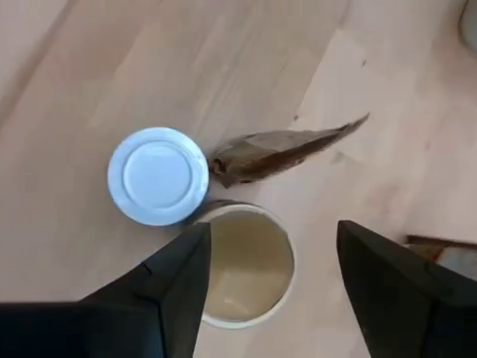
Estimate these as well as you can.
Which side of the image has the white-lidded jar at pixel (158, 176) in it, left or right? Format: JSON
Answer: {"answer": "left"}
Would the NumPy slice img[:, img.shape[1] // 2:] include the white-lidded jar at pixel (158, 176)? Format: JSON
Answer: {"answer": "no"}
